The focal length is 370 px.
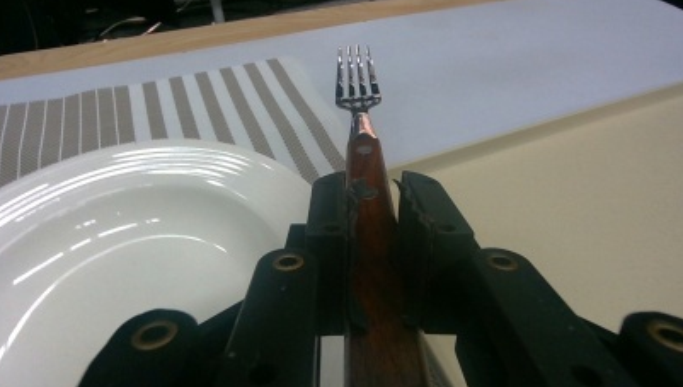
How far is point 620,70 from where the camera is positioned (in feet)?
1.209

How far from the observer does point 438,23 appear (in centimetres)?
42.1

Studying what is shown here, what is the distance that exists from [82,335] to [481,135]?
285 millimetres

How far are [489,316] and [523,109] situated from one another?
0.300 metres

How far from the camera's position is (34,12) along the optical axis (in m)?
1.085

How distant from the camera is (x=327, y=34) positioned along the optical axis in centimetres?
39.3

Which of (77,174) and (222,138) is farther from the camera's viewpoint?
(222,138)

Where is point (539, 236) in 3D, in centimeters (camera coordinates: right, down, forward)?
(12.1, 2.6, 22.6)

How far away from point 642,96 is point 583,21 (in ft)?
0.585

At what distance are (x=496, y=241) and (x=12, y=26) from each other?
143.1cm

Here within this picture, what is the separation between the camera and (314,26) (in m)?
0.443

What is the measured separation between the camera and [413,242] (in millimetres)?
86

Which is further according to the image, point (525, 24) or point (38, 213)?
point (525, 24)

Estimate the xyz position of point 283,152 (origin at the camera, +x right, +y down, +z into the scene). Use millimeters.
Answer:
(-42, -30, 268)

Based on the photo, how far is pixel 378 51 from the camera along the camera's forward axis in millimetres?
371

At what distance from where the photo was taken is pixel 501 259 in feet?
0.242

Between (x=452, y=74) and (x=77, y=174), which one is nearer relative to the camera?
(x=77, y=174)

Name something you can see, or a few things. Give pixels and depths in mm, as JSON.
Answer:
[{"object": "fork", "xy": [358, 82], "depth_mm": 196}, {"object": "plate", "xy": [106, 236], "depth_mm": 199}, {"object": "tray", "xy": [574, 200], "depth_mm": 246}, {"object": "striped mat", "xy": [189, 98], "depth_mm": 307}]
